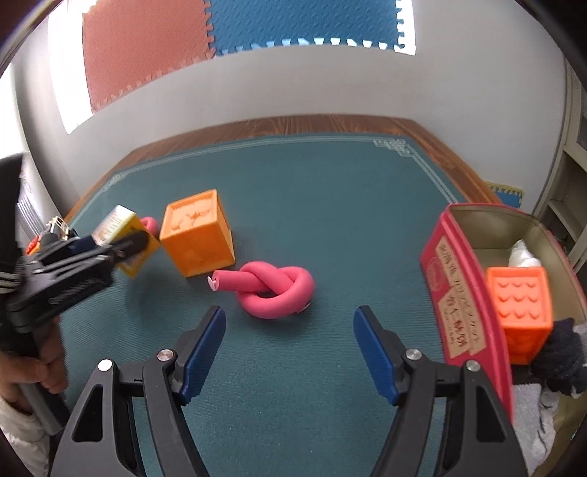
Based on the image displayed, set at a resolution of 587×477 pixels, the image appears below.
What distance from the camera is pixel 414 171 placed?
0.301 m

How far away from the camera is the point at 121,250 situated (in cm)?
13.8

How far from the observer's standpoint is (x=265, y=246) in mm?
220

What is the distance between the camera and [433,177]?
0.287 m

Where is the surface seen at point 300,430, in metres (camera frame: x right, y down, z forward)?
(0.008, 0.114, 0.109)

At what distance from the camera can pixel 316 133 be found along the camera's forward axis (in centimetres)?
43.0

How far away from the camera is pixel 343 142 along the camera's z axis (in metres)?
0.386

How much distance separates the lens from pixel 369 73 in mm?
456

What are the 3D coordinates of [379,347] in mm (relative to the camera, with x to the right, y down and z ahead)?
(35, 37, 76)

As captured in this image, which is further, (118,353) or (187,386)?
(118,353)

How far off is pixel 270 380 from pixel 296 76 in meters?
0.675

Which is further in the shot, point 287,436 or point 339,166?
point 339,166

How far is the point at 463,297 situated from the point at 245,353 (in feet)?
0.520

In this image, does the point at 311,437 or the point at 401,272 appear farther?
the point at 401,272

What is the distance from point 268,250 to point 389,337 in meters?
0.153

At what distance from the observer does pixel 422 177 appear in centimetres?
28.7

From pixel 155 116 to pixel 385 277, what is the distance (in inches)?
32.03

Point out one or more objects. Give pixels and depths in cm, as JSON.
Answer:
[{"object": "red tin", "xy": [466, 293], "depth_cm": 11.2}]
